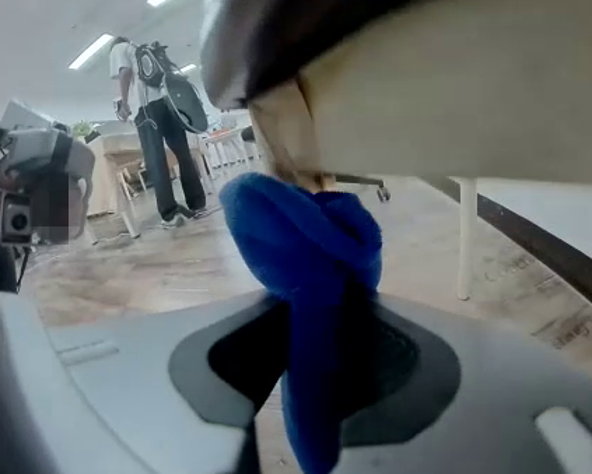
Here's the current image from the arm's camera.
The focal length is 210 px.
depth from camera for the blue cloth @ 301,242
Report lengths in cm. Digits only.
9.5
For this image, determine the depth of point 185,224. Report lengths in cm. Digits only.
145.6
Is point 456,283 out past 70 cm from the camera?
Nope
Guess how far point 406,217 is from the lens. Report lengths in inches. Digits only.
29.0
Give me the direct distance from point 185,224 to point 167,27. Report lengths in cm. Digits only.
467.1
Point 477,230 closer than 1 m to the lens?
Yep
